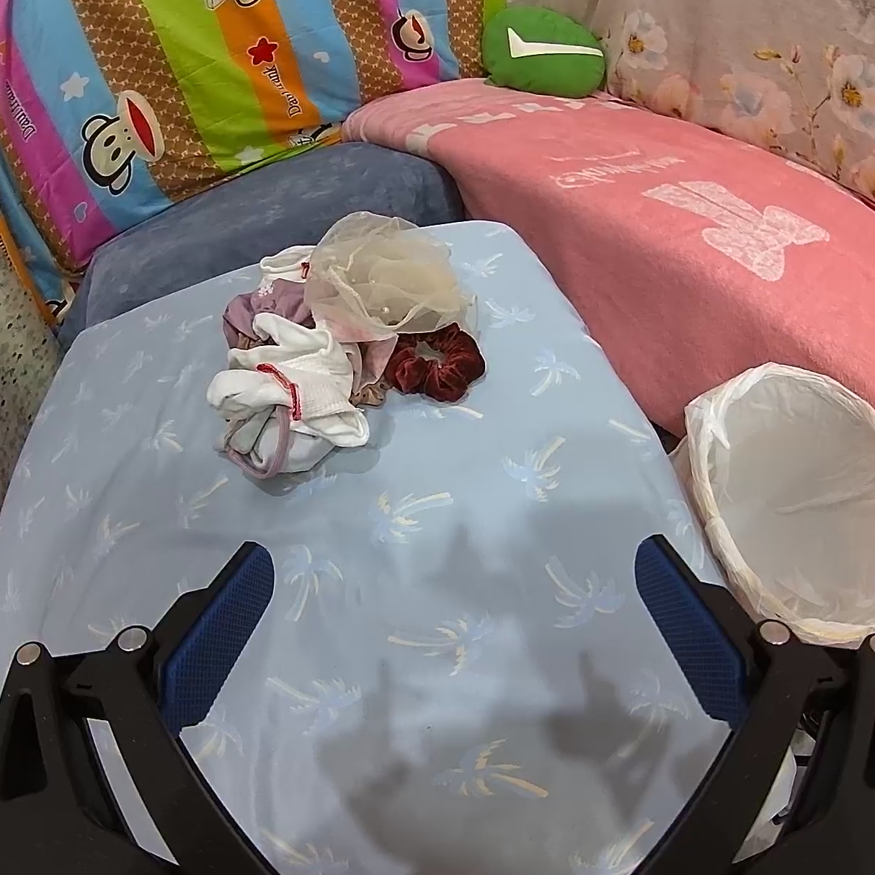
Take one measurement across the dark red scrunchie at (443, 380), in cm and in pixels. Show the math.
Physical size ≈ 7.3 cm
Edge pixels: (394, 350), (485, 370)
Size in the image = √((485 − 394)² + (370 − 350)²) = 93 px
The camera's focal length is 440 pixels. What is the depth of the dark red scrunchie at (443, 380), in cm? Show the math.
Depth = focal length × physical size ÷ size in the image = 440 × 7.3 ÷ 93 = 34.5 cm
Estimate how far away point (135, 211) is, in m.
0.71
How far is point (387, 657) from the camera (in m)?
0.22
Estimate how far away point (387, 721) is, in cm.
19.7
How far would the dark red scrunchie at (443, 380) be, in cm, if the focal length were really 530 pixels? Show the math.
Depth = focal length × physical size ÷ size in the image = 530 × 7.3 ÷ 93 = 41.6 cm
